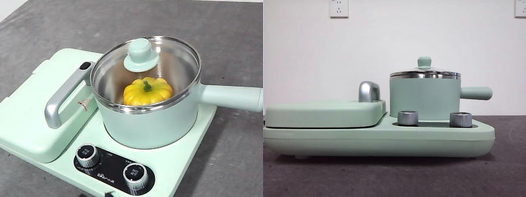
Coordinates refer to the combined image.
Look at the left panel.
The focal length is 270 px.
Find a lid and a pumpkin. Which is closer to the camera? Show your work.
Lid: at (145, 63), depth: about 36.8 cm
Pumpkin: at (148, 91), depth: about 41.7 cm
Comparison: 36.8 < 41.7
Closer to the camera: lid
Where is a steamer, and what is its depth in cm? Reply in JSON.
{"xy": [152, 118], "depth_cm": 35.8}
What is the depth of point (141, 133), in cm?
38.3
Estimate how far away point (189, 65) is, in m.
0.385
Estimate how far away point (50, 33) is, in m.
0.836
